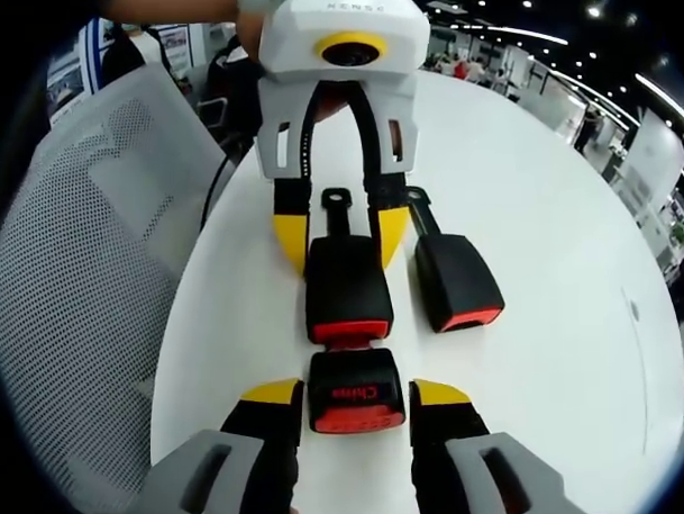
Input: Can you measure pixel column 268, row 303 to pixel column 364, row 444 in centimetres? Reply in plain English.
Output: Between pixel column 268, row 303 and pixel column 364, row 444, the distance is 12.1 centimeters.
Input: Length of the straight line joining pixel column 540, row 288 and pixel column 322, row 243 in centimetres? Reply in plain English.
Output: Measured in 3D, the distance from pixel column 540, row 288 to pixel column 322, row 243 is 22.2 centimeters.
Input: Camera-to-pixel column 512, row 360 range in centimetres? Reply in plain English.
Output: The distance between the camera and pixel column 512, row 360 comes out to 14.3 centimeters.
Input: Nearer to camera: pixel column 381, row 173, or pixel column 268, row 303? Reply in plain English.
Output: Between pixel column 381, row 173 and pixel column 268, row 303, the lens is nearest to pixel column 381, row 173.
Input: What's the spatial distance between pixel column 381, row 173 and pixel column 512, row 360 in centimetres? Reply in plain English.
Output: Measured in 3D, the distance from pixel column 381, row 173 to pixel column 512, row 360 is 17.5 centimeters.
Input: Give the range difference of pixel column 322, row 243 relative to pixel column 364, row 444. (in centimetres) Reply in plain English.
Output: The depth of pixel column 322, row 243 exceeds that of pixel column 364, row 444 by 5.8 centimeters.
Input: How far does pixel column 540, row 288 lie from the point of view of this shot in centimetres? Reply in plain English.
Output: Pixel column 540, row 288 sits 18.3 centimeters from the camera.
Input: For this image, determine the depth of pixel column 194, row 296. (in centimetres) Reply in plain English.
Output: Pixel column 194, row 296 appears at a camera distance of 17.2 centimeters.
